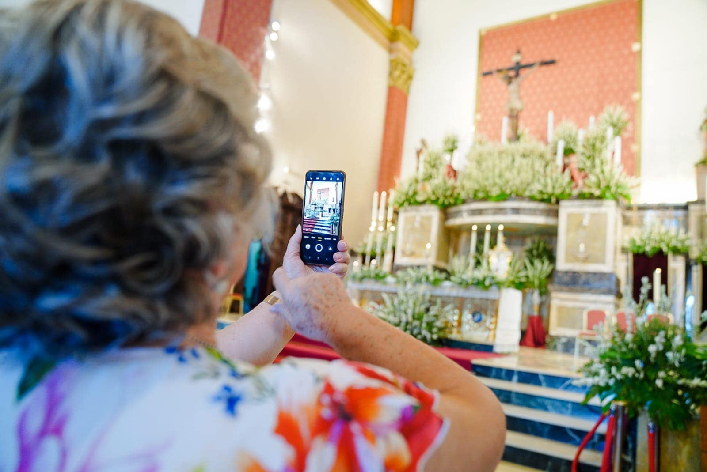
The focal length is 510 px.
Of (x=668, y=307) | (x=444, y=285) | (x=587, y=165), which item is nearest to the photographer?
(x=668, y=307)

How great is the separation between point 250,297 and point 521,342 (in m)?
4.05

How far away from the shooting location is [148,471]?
1.58 ft

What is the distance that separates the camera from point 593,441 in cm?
328

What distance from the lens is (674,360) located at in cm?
237

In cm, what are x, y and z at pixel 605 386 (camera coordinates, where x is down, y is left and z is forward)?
(75, -124, 254)

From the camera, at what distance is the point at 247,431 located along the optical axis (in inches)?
20.1

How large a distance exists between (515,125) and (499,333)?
494 centimetres

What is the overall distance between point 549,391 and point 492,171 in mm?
4649

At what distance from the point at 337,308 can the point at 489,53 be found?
10.9 m

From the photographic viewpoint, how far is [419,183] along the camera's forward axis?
8586 millimetres

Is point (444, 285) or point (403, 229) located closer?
point (444, 285)

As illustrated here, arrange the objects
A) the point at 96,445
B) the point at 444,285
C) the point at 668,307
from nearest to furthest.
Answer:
the point at 96,445, the point at 668,307, the point at 444,285

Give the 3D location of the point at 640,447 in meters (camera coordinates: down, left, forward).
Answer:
(1.03, -1.39, 2.49)

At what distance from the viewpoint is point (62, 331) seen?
53 cm

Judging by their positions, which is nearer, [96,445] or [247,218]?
[96,445]

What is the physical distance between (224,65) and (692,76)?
397 inches

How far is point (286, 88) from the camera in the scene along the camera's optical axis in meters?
8.63

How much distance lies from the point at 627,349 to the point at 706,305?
18.3 feet

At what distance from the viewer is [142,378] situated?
1.77ft

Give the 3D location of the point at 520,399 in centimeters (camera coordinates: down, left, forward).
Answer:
(124, -126, 386)

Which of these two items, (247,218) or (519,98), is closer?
(247,218)

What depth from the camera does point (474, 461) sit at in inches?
24.9
